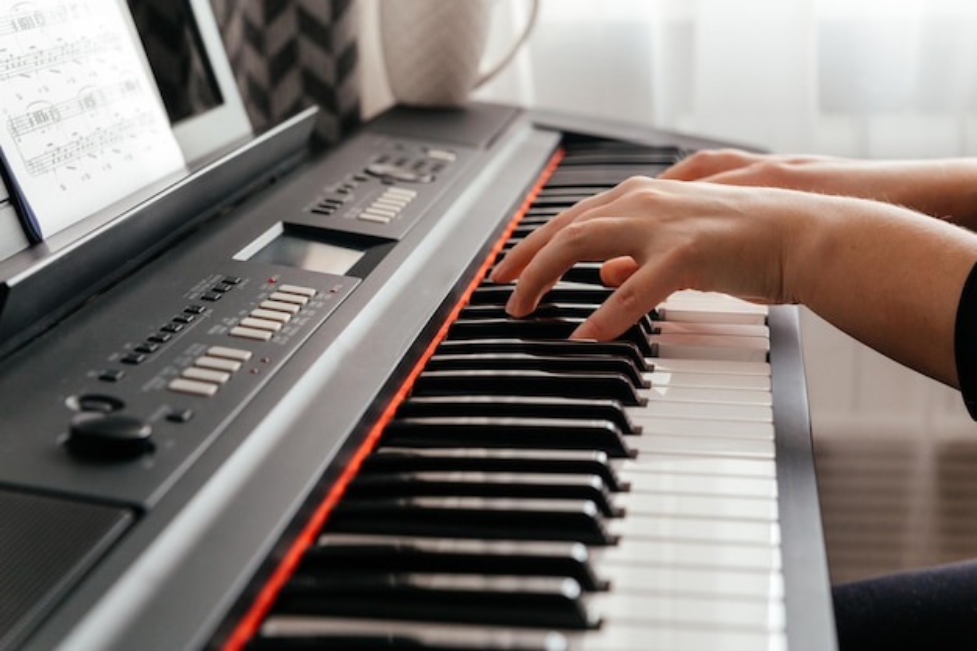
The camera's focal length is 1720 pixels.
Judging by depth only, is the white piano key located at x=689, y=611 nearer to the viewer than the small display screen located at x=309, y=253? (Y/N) Y
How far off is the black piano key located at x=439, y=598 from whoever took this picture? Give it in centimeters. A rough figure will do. Roughly 46 cm.
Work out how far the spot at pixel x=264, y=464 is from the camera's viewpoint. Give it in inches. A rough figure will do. 20 in.
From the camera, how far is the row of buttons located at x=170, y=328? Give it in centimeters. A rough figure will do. Somewhere near 57 cm.
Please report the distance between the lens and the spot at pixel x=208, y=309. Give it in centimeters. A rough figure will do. About 58 cm from the camera.
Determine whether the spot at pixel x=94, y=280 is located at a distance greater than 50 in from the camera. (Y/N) N
